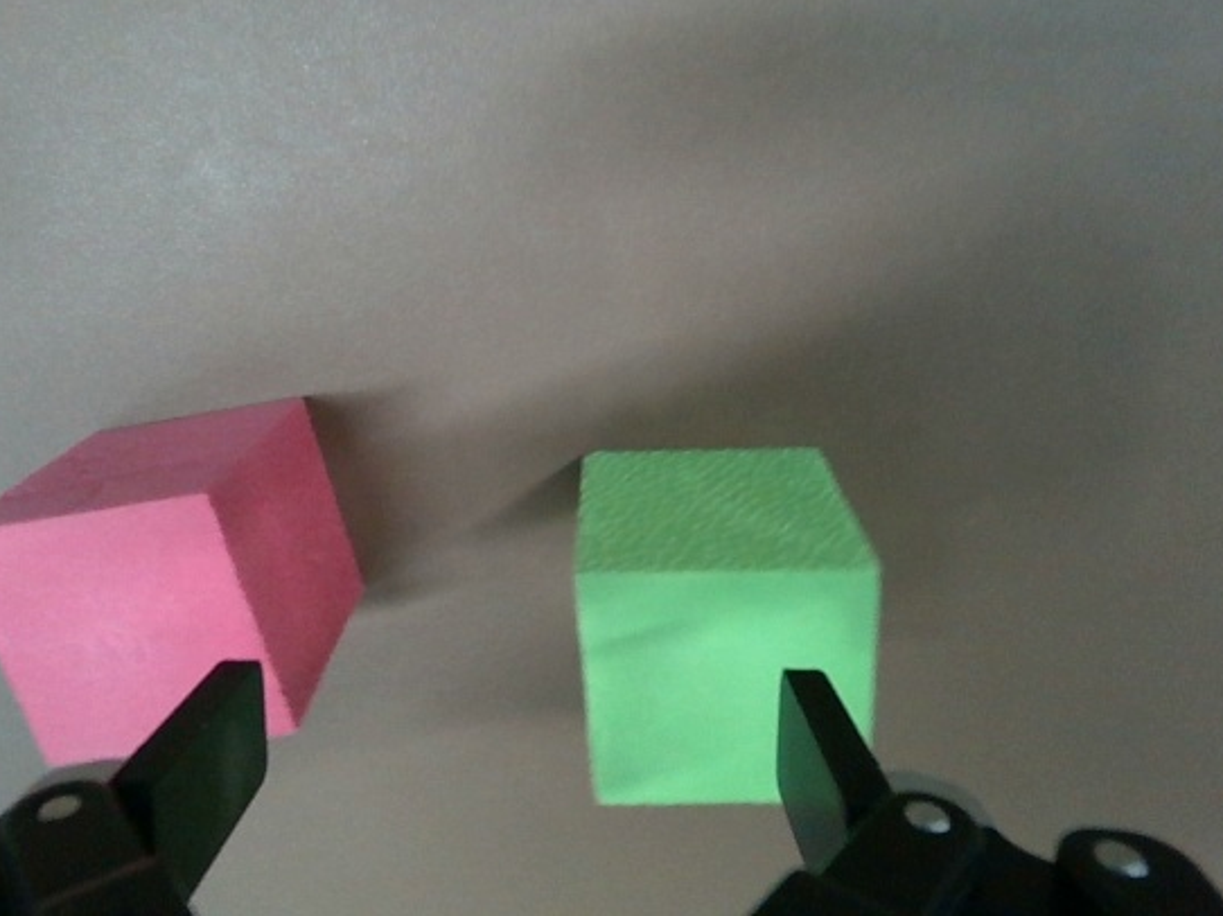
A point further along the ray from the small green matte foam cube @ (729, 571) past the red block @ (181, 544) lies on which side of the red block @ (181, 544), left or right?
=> Left.
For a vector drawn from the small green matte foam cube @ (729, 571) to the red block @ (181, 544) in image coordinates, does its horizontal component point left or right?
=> Left.
